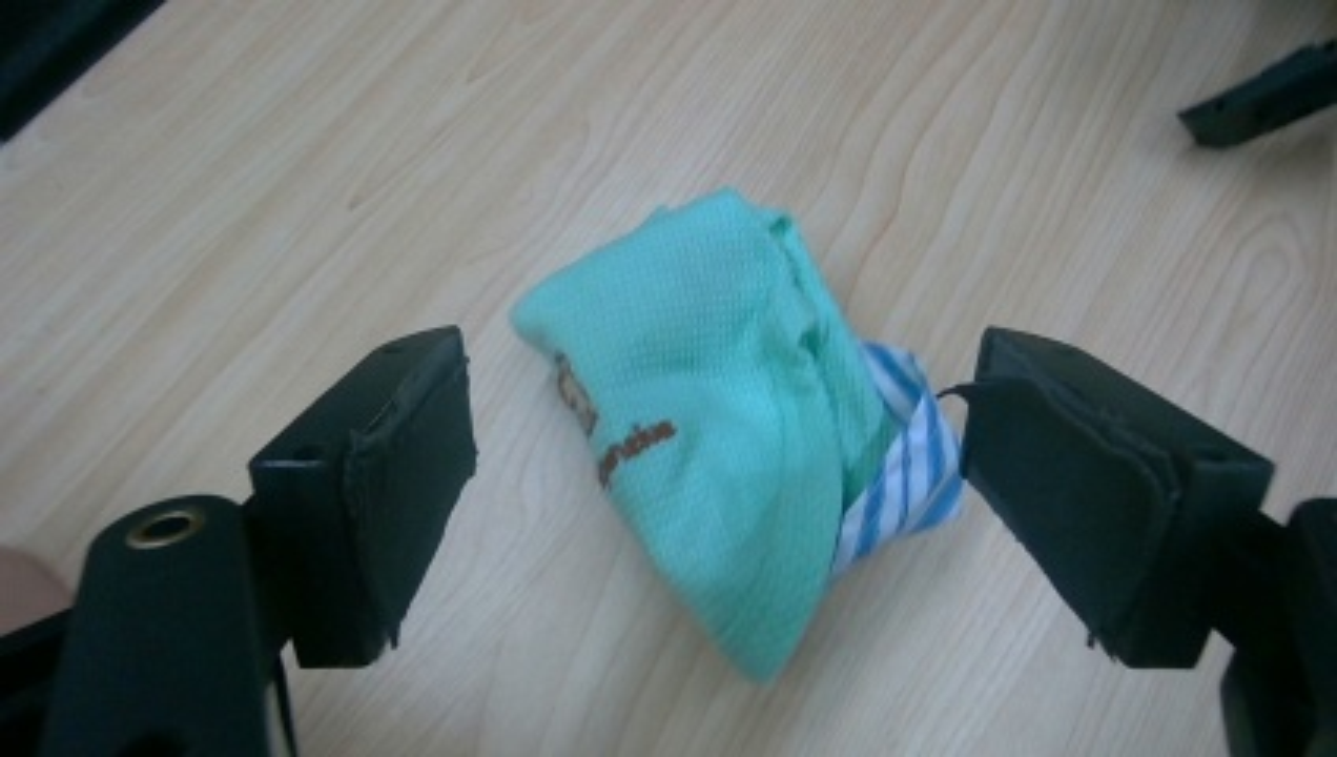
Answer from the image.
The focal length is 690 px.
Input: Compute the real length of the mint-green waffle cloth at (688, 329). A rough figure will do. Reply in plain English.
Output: It comes to about 112 millimeters.
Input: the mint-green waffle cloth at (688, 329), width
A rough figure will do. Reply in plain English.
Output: Roughly 78 millimeters.
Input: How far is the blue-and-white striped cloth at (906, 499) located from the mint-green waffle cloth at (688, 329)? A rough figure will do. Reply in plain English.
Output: 75 millimeters or so.
